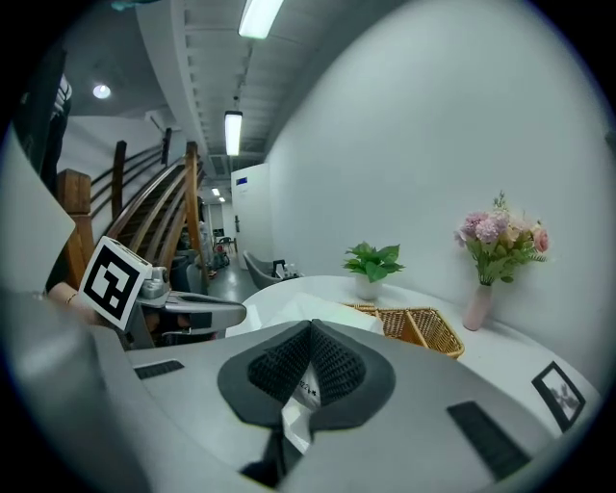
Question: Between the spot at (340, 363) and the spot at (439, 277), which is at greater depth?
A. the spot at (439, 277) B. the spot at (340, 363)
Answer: A

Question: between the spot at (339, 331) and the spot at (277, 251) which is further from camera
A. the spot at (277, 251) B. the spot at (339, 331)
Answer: A

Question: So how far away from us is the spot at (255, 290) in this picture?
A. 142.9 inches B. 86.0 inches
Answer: B

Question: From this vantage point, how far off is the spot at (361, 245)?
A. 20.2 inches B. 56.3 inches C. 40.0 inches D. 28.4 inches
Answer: A

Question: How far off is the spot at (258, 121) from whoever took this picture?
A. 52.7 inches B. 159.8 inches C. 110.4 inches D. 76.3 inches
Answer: D

